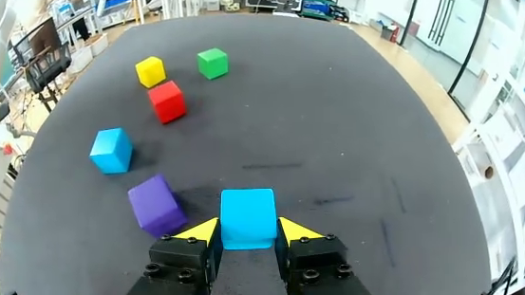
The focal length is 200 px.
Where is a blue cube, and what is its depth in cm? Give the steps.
Location: (248, 218)
Endpoints: (219, 219), (276, 219)
Size in the image = 276 − 219 = 57 px
True size ≈ 3.1 cm
Depth = focal length × true size / size in the image = 200 × 3.1 / 57 = 10.9 cm
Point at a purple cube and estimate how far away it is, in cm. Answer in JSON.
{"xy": [157, 204], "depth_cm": 11.5}
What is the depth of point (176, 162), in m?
0.17
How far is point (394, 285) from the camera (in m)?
0.10
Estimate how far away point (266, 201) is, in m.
0.11
